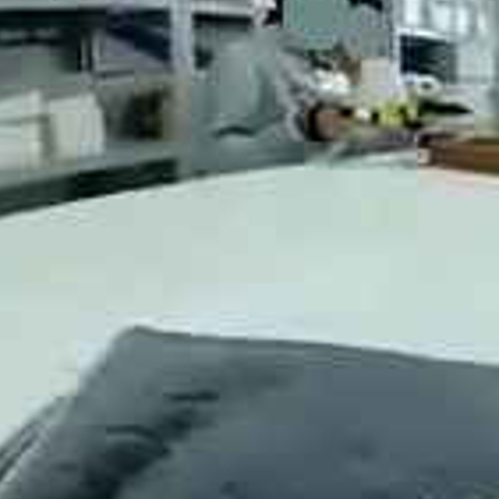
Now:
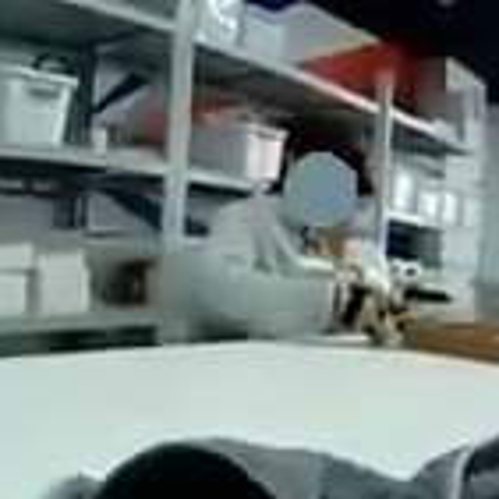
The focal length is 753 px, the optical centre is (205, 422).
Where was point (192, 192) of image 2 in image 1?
[199, 23]
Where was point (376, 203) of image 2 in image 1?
[388, 20]
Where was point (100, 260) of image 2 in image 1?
[112, 98]
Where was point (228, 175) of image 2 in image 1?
[233, 2]
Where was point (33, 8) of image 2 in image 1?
out of view
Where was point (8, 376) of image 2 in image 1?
[40, 230]
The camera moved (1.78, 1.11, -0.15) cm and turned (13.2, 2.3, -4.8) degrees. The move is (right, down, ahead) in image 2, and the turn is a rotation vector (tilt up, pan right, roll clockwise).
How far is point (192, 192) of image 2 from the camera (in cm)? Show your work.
Match in image 1: (199, 23)
Lens distortion: too large to triangulate
Depth by eye ≈ 341.0 cm
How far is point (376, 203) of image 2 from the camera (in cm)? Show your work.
Match in image 1: (388, 20)
Lens distortion: too large to triangulate
Depth by eye ≈ 377.9 cm
